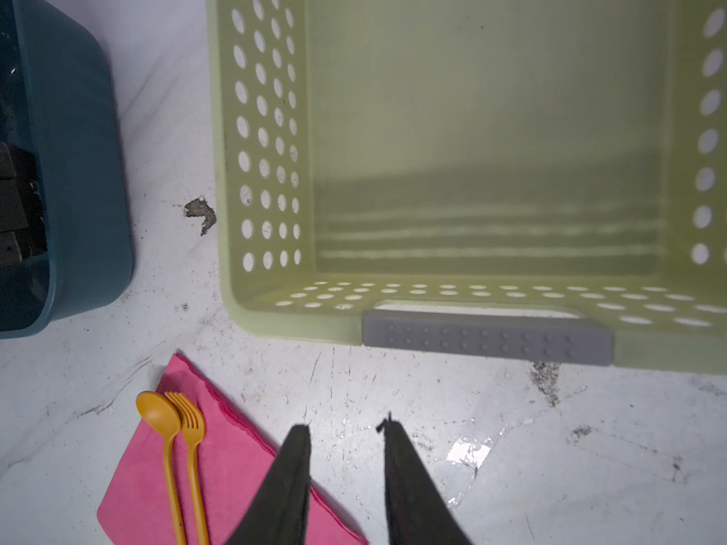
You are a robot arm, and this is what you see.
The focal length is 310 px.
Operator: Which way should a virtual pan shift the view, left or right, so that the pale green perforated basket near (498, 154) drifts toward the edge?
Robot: Left.
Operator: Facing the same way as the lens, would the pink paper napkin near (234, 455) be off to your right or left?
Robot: Left.
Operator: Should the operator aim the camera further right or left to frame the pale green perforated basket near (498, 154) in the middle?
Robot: Right.
